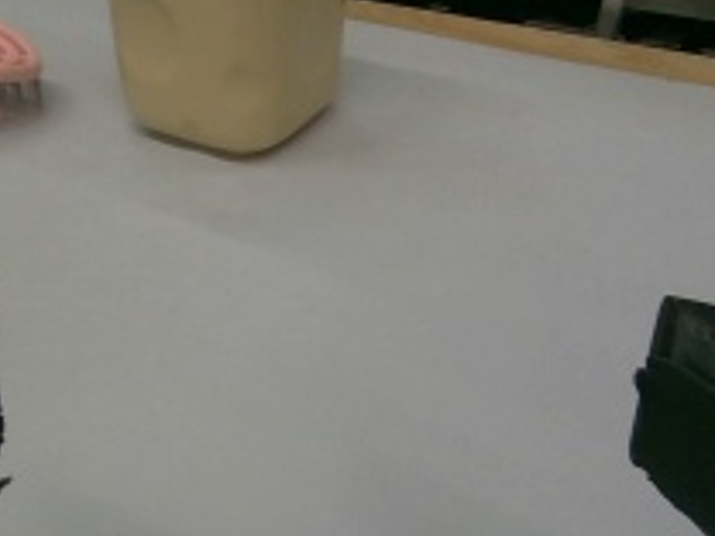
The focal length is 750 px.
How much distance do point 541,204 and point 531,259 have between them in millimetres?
39

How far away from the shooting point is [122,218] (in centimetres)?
28.1

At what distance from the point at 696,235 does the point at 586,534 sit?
145 millimetres

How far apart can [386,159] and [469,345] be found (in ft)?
0.384

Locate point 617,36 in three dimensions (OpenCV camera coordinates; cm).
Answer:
(53.4, -48.6, 168.3)

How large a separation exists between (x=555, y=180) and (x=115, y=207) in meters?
0.177

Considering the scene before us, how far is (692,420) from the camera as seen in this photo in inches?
3.29

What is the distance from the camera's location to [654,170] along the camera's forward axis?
328 millimetres

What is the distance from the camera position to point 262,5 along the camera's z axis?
0.918 ft

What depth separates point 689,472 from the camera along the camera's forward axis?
8.5 cm

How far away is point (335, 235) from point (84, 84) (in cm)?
18.9

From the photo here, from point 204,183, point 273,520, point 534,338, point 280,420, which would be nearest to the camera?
point 273,520

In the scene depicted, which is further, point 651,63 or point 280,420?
point 651,63

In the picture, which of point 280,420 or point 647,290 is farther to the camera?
point 647,290

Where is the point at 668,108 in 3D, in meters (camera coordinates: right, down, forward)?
(0.143, -0.074, 0.378)

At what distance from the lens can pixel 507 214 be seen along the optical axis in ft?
0.973

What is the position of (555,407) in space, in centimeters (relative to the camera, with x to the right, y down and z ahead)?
(5.4, 3.9, 21.8)

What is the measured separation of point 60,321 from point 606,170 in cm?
22.6

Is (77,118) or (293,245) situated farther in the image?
(77,118)

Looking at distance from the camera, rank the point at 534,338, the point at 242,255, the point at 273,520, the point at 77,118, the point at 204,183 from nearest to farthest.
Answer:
1. the point at 273,520
2. the point at 534,338
3. the point at 242,255
4. the point at 204,183
5. the point at 77,118

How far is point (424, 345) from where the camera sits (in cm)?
23.5

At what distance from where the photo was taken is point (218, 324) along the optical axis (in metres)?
0.237

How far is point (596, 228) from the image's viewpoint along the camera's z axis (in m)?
0.291
